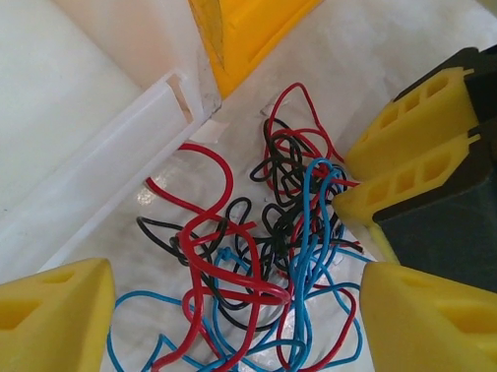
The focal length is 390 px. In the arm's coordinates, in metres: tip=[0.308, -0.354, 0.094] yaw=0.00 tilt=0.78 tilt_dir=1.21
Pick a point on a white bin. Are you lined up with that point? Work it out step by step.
White bin: at (45, 77)
Going straight down, the gripper lands at: (184, 266)
Gap right in the picture ~ -0.060 m
Gap up in the picture ~ 0.075 m
Picture right, in the arm's axes = (cos(yaw), sin(yaw)) = (cos(0.00), sin(0.00)) = (1.000, 0.000)
Picture up, in the arm's axes = (-sin(yaw), cos(yaw)) = (0.000, 1.000)
Move = gap right * picture right + gap up * picture up = -0.060 * (1.000, 0.000) + 0.075 * (0.000, 1.000) = (-0.060, 0.075) m
New position = tip + move = (0.308, -0.354) + (-0.060, 0.075) = (0.248, -0.279) m
Distance to move = sqrt((-0.060)**2 + 0.075**2) = 0.096 m
Lined up (within 0.02 m)? 0.096 >= 0.02, so no
